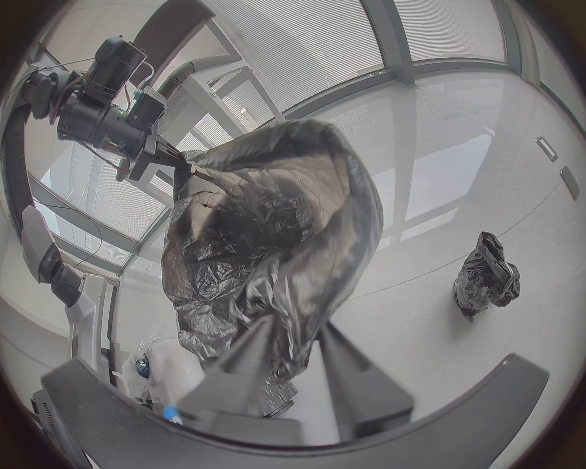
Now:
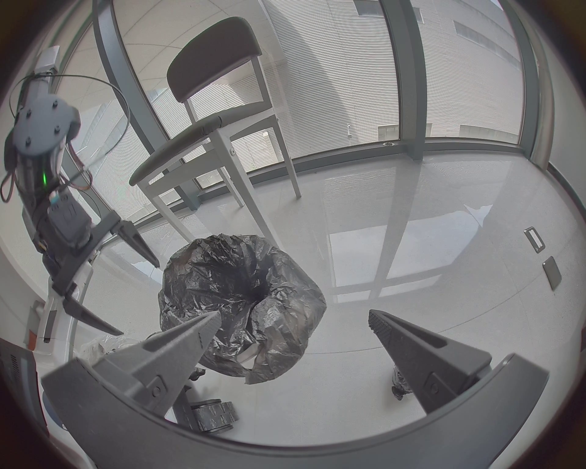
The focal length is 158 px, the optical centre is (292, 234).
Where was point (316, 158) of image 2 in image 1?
[303, 106]
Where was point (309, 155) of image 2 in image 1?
[295, 106]
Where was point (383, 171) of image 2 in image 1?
[377, 102]
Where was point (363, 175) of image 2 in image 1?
[358, 110]
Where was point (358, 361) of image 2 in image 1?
[408, 294]
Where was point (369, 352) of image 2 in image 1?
[417, 282]
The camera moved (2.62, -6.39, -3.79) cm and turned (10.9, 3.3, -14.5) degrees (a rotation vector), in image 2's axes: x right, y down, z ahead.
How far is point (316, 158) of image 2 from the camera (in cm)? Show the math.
Match in image 1: (303, 106)
Lens distortion: too large to triangulate
Estimated depth ≈ 84.2 cm
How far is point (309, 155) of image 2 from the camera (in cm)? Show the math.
Match in image 1: (295, 106)
Lens distortion: too large to triangulate
Estimated depth ≈ 90.1 cm
